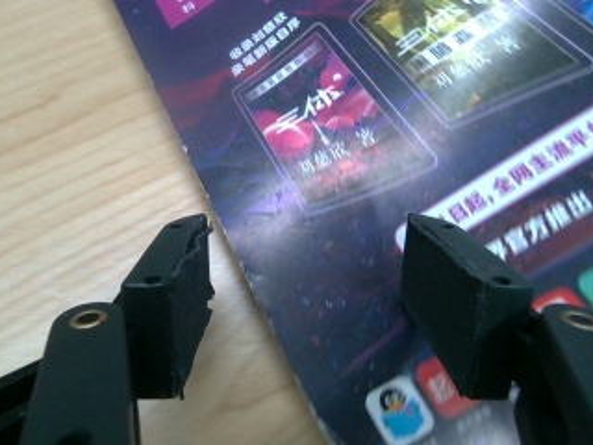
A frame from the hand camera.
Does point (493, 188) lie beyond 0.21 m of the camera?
No
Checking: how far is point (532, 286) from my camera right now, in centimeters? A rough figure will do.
7
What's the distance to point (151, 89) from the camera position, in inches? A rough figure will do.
6
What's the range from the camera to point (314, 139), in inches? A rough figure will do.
4
